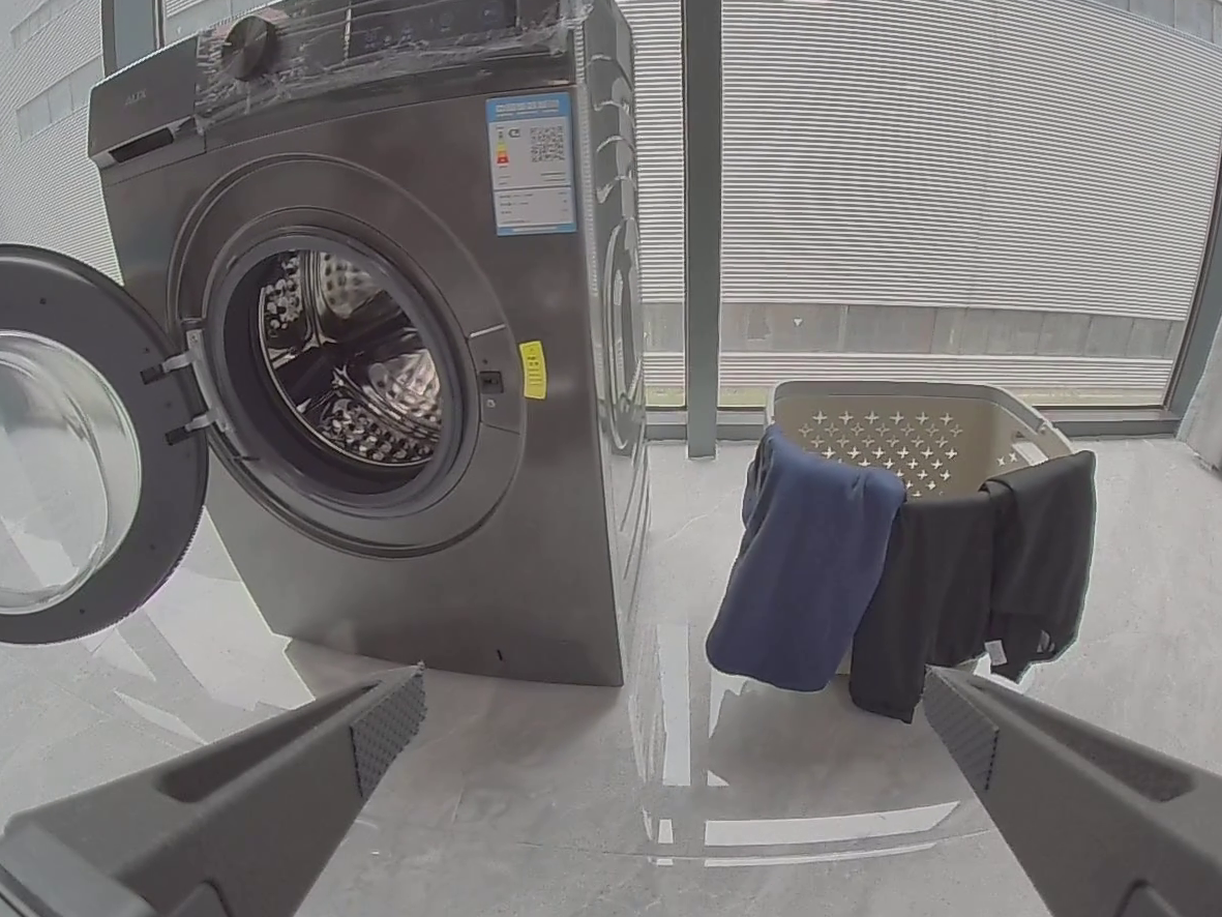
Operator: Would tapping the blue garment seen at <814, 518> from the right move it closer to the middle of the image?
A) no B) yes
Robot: B
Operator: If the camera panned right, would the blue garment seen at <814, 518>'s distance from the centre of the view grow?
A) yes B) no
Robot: B
